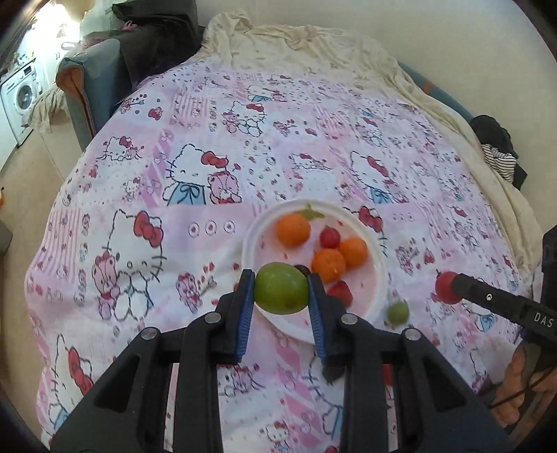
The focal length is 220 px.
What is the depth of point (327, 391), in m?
0.18
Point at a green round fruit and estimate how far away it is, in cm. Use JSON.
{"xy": [281, 286], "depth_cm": 10.7}
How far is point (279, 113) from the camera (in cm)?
44.1
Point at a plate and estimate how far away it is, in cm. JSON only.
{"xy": [261, 247], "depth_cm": 26.2}
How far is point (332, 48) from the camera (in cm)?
93.2
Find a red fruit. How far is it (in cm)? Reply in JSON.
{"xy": [339, 290], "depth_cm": 23.7}
